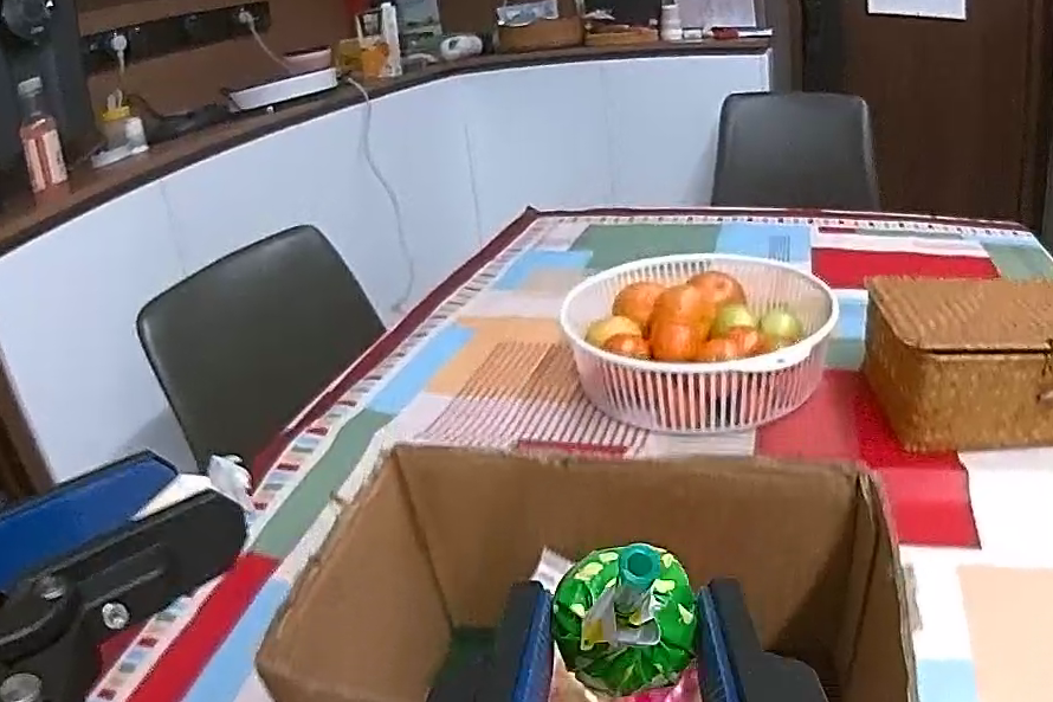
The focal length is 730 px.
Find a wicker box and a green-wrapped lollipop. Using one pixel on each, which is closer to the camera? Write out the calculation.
Wicker box: at (970, 366), depth ≈ 52.4 cm
Green-wrapped lollipop: at (622, 606), depth ≈ 10.9 cm
Depths: 10.9 < 52.4
Closer to the camera: green-wrapped lollipop
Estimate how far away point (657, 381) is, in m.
0.587
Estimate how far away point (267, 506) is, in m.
0.561
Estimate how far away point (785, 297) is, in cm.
73.7
